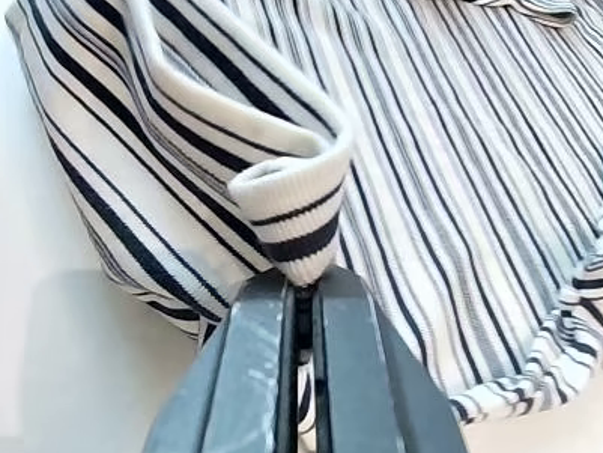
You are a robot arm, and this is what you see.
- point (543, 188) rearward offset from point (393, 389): 0.148 m.
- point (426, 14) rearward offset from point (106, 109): 0.130 m.
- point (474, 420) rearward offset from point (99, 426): 0.025 m.
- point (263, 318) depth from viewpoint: 0.074 m.
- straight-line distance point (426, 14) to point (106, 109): 0.200 m.
